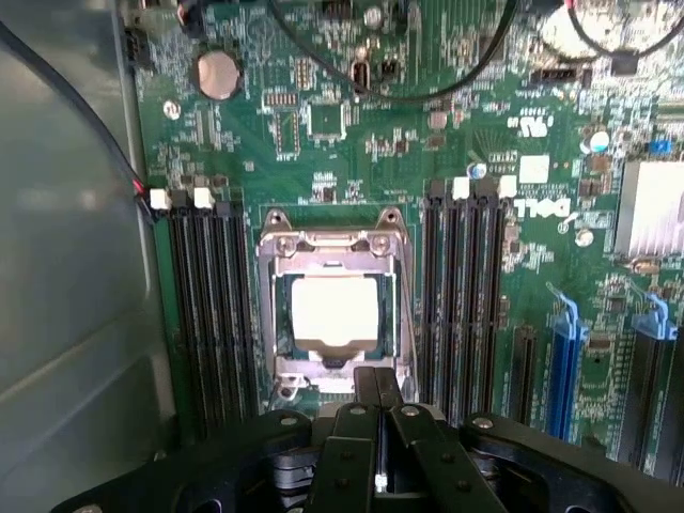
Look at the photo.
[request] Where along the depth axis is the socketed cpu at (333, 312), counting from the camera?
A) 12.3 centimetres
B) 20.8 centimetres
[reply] B
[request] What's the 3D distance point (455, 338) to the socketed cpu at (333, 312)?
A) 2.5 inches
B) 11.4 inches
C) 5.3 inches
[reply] A
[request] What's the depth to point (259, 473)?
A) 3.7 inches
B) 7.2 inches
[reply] A
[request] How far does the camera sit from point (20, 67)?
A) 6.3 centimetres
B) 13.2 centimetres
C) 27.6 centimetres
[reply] B
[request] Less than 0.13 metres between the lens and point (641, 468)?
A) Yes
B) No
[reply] B
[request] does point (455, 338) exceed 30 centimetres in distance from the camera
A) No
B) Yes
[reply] A
